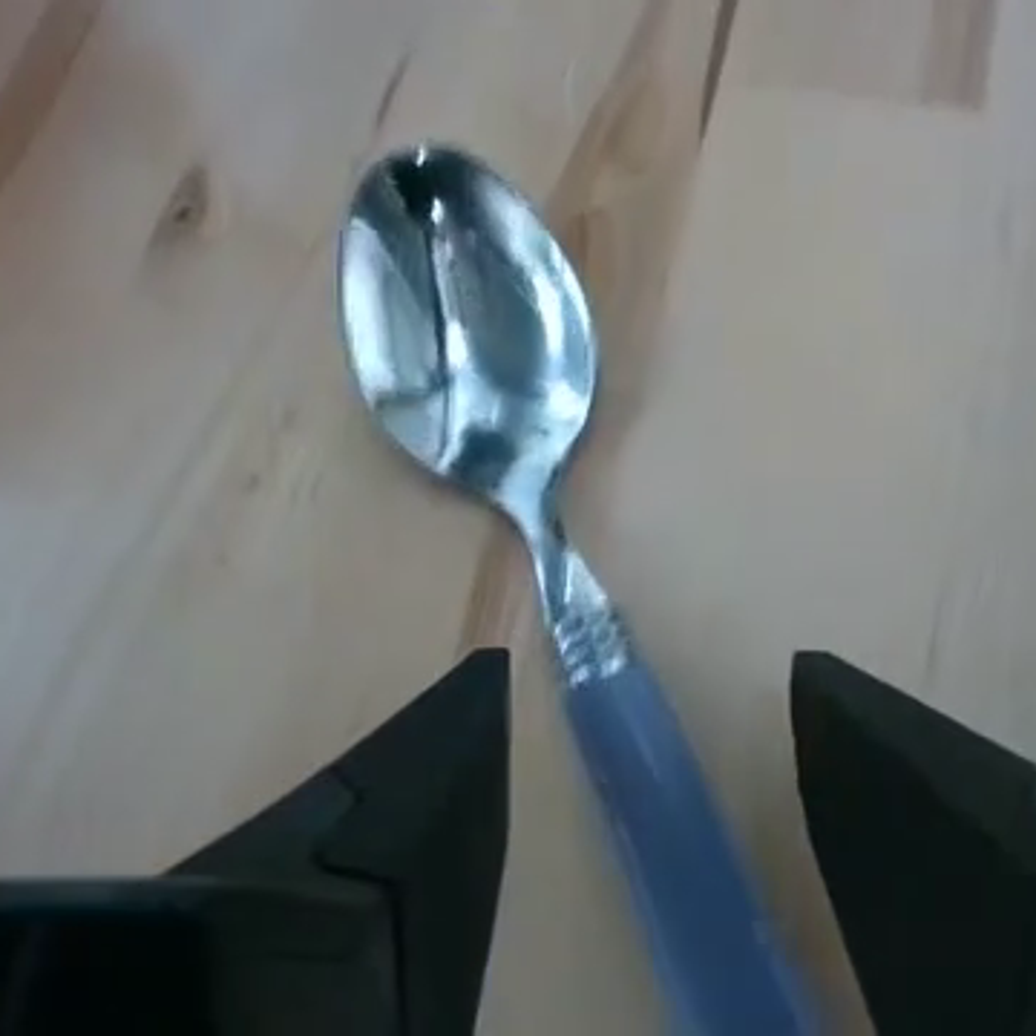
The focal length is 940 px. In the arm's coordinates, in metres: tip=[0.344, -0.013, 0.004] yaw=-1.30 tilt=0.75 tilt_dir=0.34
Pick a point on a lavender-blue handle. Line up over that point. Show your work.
Lavender-blue handle: pixel (620, 723)
Going straight down, the gripper lands at: (655, 703)
Error right in the image ≈ -0.005 m
Error up in the image ≈ -0.002 m
Image right, in the arm's axes = (cos(yaw), sin(yaw)) = (cos(-1.30), sin(-1.30)) = (0.267, -0.964)
Image up, in the arm's axes = (-sin(yaw), cos(yaw)) = (0.964, 0.267)
Move = error right * image right + error up * image up = -0.005 * (0.267, -0.964) + (-0.002) * (0.964, 0.267) = (-0.003, 0.004) m
Target = tip + move = (0.344, -0.013) + (-0.003, 0.004) = (0.341, -0.009) m
Distance to move = sqrt((-0.003)^2 + 0.004^2) = 0.005 m
Lined up to begin with (within 0.02 m)? 0.005 < 0.02, so yes
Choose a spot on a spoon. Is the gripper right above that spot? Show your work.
Spoon: pixel (467, 320)
Going straight down, the gripper lands at: (655, 703)
Error right in the image ≈ -0.025 m
Error up in the image ≈ 0.054 m
Image right, in the arm's axes = (cos(yaw), sin(yaw)) = (cos(-1.30), sin(-1.30)) = (0.267, -0.964)
Image up, in the arm's axes = (-sin(yaw), cos(yaw)) = (0.964, 0.267)
Move = error right * image right + error up * image up = -0.025 * (0.267, -0.964) + 0.054 * (0.964, 0.267) = (0.045, 0.039) m
Target = tip + move = (0.344, -0.013) + (0.045, 0.039) = (0.389, 0.026) m
Distance to move = sqrt(0.045^2 + 0.039^2) = 0.060 m
Lined up (within 0.02 m)? 0.060 >= 0.02, so no
